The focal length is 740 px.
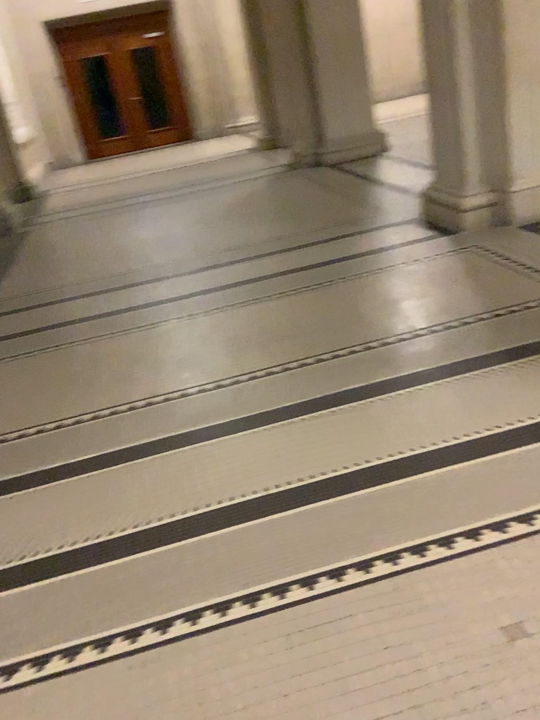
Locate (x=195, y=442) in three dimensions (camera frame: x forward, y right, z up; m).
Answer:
(2.91, -0.29, -0.32)

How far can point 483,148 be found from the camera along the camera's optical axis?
4826 mm

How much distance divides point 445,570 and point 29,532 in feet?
4.51

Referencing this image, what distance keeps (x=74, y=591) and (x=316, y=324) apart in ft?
6.71

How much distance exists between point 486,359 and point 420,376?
29 cm

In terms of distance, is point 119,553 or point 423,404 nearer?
point 119,553

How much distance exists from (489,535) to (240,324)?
2.25m

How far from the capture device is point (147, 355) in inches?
153

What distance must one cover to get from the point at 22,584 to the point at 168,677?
66 centimetres

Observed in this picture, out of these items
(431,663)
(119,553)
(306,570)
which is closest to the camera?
(431,663)

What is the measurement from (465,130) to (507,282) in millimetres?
1482

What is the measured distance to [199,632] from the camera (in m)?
1.93

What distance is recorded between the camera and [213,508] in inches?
96.3

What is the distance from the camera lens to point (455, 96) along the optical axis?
489 centimetres

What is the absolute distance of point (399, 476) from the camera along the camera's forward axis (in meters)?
2.42

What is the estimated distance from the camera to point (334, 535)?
7.22 ft

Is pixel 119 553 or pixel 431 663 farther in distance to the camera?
pixel 119 553

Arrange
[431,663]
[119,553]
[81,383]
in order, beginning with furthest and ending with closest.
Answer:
[81,383], [119,553], [431,663]

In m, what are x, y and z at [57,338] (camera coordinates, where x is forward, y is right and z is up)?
(4.38, -1.26, 0.13)

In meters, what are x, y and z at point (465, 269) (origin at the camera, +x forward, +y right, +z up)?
(4.22, 1.13, 0.52)

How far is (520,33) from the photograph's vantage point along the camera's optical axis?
4505 millimetres

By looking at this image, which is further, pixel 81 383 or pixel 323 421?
pixel 81 383

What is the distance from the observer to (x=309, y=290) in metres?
4.40
